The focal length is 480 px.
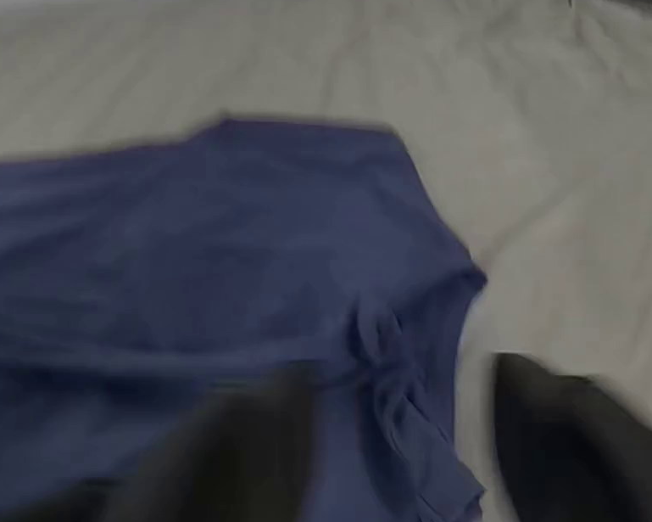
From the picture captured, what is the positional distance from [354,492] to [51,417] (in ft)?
0.58

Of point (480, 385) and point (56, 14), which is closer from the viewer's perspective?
point (480, 385)

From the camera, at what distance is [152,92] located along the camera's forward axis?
501mm

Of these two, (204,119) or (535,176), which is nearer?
(535,176)

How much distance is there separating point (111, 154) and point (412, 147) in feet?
0.89

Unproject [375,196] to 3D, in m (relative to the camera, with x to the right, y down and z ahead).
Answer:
(0.036, -0.047, 0.347)

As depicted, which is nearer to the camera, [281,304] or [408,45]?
[281,304]

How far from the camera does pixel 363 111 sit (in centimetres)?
44.3

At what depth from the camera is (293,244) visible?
0.33 m

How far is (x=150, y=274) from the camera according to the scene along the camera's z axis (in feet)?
1.04

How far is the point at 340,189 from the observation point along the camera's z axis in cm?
35.2

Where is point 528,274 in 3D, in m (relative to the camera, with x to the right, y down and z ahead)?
(0.131, 0.012, 0.296)

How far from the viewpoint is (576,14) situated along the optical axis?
22.69 inches

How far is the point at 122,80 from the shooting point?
0.53 meters

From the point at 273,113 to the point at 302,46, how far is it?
0.16 meters

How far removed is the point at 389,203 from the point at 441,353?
12.2 cm

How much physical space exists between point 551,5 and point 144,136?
24.37 inches

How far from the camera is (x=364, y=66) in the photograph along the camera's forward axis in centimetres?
50.7

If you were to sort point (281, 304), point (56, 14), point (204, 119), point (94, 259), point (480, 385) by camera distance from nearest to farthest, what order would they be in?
point (480, 385) → point (281, 304) → point (94, 259) → point (204, 119) → point (56, 14)

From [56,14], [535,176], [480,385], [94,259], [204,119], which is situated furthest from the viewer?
[56,14]

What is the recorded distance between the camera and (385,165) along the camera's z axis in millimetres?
368

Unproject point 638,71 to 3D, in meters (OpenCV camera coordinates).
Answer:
(0.366, -0.210, 0.450)

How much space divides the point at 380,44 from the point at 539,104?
0.22 meters
